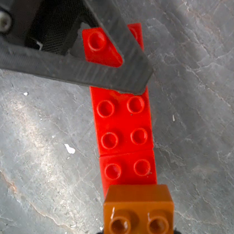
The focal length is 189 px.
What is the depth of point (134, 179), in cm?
10.4
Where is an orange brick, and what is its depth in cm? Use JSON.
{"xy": [138, 208], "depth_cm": 8.4}
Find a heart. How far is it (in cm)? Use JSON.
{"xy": [124, 129], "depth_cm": 10.3}
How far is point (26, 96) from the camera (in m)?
0.182
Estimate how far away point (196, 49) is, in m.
0.182
